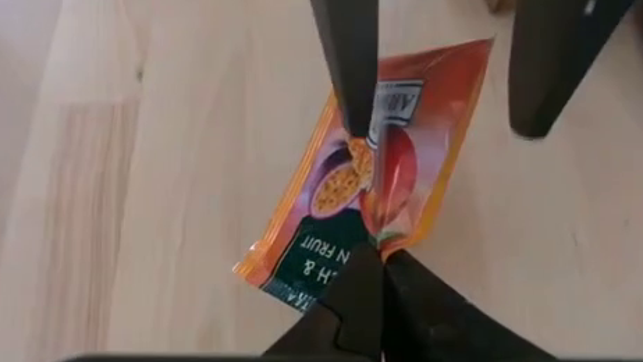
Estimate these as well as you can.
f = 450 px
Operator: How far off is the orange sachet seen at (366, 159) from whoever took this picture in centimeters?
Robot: 11.7
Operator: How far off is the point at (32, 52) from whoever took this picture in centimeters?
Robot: 22.2
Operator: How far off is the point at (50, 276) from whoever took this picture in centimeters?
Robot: 17.1
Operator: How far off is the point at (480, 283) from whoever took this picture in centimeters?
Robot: 16.6
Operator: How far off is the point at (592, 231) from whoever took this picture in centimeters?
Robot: 17.5
